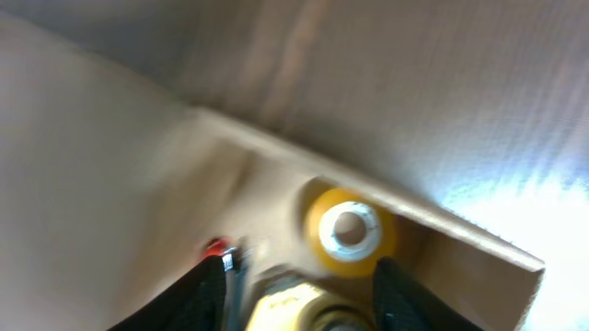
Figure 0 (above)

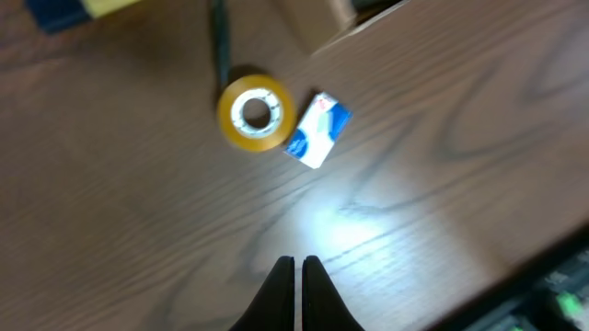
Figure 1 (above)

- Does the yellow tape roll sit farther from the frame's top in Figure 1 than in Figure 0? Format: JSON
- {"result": "no"}
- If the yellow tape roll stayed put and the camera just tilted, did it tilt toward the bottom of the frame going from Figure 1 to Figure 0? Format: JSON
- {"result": "no"}
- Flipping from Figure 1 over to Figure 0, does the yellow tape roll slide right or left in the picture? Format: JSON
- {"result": "right"}
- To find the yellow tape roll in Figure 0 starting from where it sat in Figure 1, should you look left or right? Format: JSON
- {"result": "right"}
